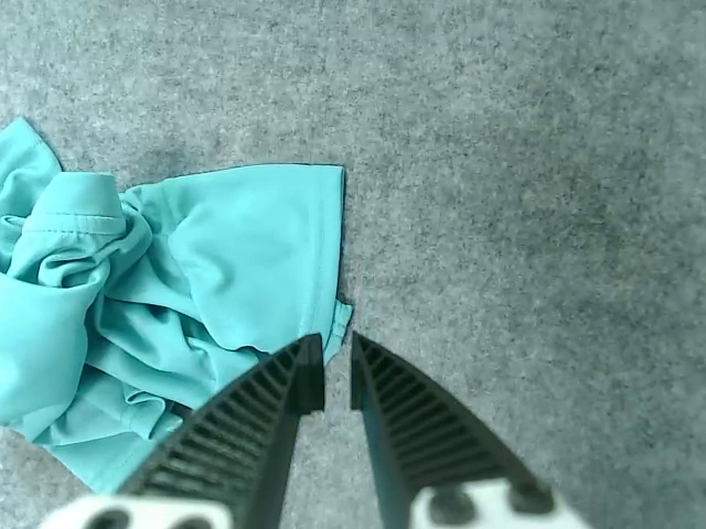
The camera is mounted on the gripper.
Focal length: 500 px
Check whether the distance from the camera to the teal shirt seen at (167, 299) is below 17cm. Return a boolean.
False
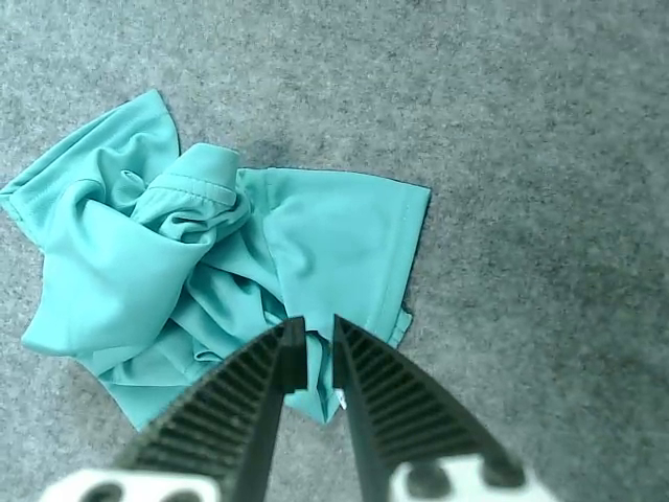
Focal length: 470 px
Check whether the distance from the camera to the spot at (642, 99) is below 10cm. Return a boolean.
False
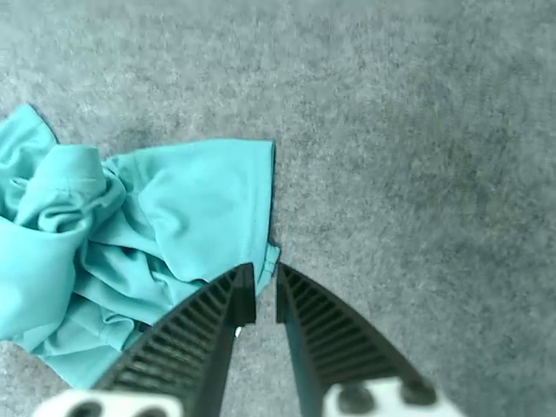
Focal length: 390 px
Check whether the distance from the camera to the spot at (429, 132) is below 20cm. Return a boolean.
False
